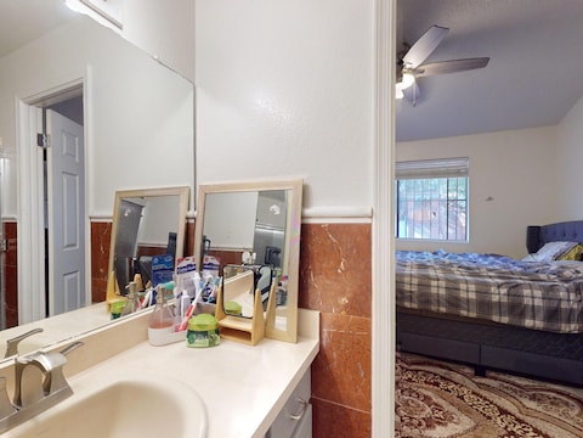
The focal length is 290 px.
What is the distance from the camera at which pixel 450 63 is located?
7.41ft

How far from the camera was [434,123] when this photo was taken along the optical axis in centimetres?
398

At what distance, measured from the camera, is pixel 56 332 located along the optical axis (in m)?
0.66

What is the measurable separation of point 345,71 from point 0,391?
116cm

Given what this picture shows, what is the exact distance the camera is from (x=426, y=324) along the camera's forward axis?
2.32 m

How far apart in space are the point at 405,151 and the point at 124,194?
444 cm

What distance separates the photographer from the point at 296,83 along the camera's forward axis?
1.01 metres

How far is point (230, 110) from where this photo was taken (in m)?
1.11

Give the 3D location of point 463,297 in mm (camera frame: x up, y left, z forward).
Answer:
(-563, -1212, 2191)

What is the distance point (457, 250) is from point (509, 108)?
1.92 m

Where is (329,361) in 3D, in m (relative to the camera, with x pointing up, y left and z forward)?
(-0.47, -0.12, 0.97)

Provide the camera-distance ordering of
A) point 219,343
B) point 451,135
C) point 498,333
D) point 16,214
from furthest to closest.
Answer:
point 451,135 > point 498,333 > point 219,343 > point 16,214

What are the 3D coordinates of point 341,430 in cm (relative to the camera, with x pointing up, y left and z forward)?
(-69, -16, 96)

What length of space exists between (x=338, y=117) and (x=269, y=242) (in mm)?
486

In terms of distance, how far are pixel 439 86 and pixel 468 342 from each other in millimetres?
2507

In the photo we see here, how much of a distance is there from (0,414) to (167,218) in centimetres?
72

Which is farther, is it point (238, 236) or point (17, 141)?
point (238, 236)

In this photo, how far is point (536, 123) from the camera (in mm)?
3883

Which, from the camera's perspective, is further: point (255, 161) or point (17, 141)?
point (255, 161)

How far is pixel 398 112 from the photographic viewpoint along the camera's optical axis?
363 centimetres

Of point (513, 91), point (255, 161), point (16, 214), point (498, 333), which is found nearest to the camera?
point (16, 214)

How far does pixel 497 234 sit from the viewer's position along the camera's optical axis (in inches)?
164
